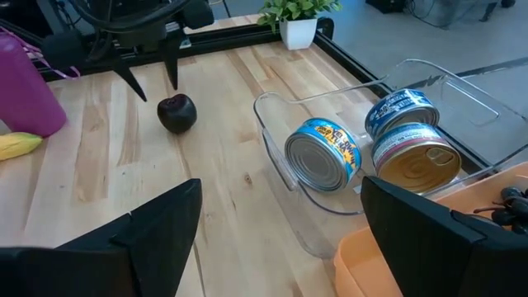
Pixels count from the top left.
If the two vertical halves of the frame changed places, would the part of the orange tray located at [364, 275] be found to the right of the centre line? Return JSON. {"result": "no"}
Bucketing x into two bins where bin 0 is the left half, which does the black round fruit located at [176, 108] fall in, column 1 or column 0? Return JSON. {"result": "column 0"}
